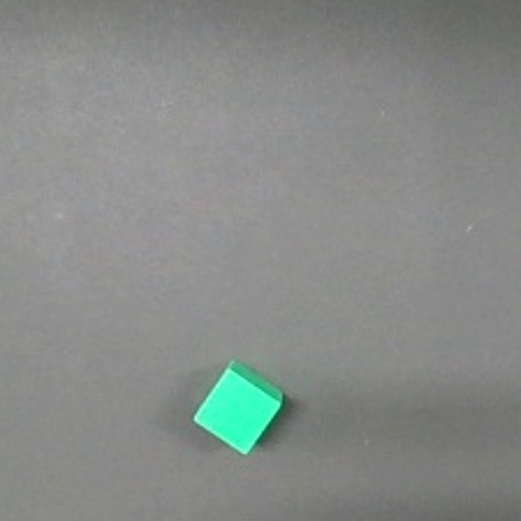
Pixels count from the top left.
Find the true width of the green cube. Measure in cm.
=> Maybe 4 cm.
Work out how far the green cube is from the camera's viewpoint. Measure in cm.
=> Approximately 51 cm.
